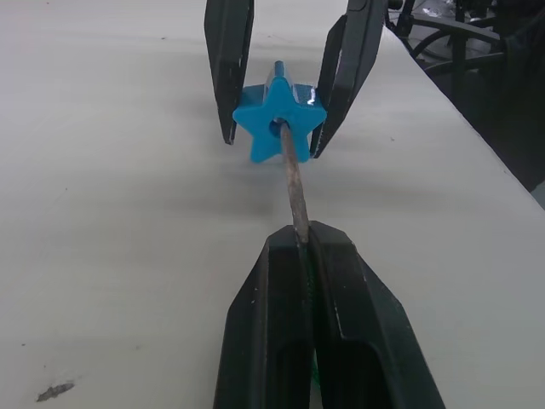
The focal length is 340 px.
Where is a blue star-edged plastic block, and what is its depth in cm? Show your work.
Position in the image: (277, 101)
Opposite edges: (260, 162), (292, 84)
Span in pixels = √((292 − 260)² + (162 − 84)²) = 84 px
Real span ≈ 3.1 cm
Depth = focal length × real span ÷ span in pixels = 340 × 3.1 ÷ 84 = 12.5 cm
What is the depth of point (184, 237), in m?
0.116
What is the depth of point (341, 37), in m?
0.113
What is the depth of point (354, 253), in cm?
7.3
